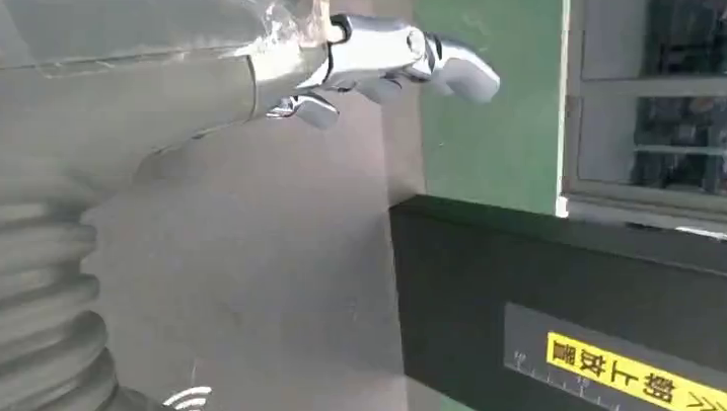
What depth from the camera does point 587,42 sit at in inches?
83.34

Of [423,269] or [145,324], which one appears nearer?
[145,324]

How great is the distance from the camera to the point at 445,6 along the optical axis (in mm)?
368

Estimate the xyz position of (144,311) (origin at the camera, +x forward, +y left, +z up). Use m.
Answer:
(0.199, 0.097, -0.047)

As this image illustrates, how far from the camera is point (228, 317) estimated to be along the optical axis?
0.759 ft

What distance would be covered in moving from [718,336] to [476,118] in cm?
28.3

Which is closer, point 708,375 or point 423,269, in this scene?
point 708,375

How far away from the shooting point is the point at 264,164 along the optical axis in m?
0.234

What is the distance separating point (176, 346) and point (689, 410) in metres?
0.253

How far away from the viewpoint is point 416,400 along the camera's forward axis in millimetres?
382

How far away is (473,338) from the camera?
0.290 m

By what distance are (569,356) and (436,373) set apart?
0.115m

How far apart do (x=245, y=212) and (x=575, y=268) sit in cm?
17.6

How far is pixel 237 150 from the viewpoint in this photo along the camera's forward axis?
22.1 centimetres

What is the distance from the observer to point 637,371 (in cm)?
21.4

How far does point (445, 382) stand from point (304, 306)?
0.133 meters

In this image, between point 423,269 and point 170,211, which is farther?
point 423,269

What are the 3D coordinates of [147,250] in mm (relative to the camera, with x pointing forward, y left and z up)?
(195, 94, -20)

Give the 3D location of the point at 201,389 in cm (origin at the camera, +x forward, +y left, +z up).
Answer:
(22.5, 8.2, -9.4)

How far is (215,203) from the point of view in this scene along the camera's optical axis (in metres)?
0.216

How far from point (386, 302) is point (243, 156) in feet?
0.538
